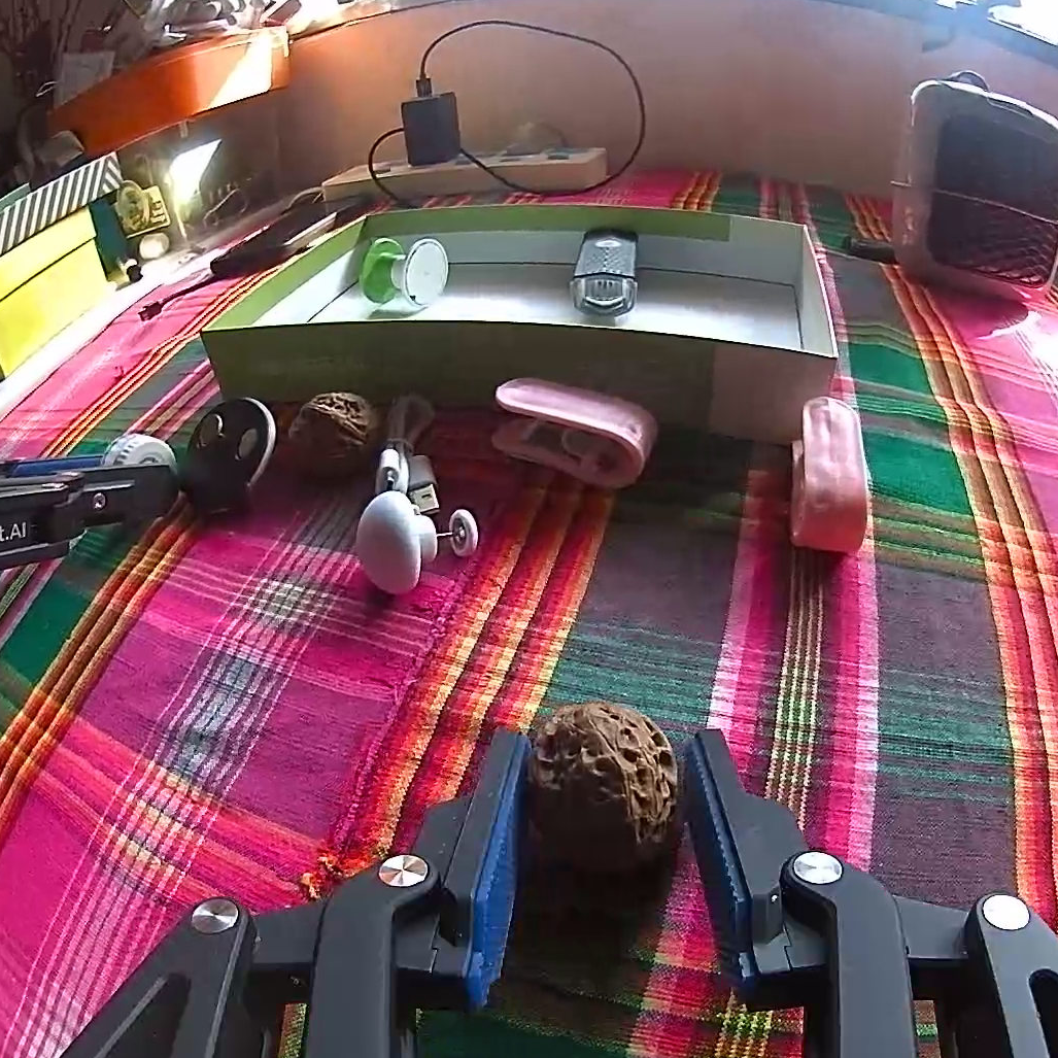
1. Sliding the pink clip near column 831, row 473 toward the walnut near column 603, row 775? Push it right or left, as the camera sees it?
Left.
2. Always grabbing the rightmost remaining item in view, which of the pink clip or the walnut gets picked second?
The walnut.
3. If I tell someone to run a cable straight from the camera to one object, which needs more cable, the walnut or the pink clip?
The pink clip.
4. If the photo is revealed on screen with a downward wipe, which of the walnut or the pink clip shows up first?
The pink clip.
